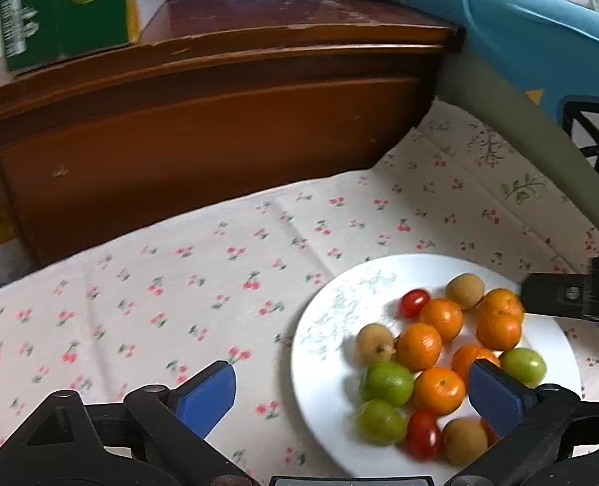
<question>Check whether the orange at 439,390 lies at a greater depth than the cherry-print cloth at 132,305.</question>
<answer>No</answer>
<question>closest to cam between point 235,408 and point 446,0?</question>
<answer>Point 235,408</answer>
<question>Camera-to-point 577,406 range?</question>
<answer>About 7.4 centimetres</answer>
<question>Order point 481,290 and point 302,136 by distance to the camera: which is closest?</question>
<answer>Point 481,290</answer>
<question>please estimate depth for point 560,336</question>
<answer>About 25.8 centimetres</answer>
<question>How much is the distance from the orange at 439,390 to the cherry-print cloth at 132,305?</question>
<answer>About 22.6 centimetres</answer>
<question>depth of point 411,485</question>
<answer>About 5.7 centimetres</answer>
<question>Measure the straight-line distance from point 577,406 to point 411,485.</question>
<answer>About 5.0 centimetres</answer>
